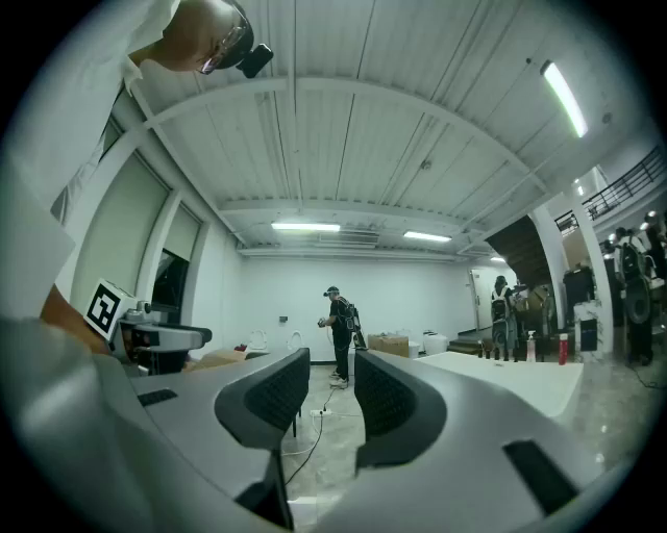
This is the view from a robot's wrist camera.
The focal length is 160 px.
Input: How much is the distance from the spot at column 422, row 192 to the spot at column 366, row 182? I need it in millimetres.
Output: Estimated: 955 mm.
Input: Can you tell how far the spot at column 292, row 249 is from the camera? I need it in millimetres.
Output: About 3468 mm.
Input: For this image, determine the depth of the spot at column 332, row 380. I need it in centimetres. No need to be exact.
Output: 241 cm or so.
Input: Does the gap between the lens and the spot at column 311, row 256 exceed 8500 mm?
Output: no
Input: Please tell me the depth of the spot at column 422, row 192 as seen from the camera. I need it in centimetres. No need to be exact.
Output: Close to 221 cm.
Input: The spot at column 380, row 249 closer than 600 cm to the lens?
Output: yes
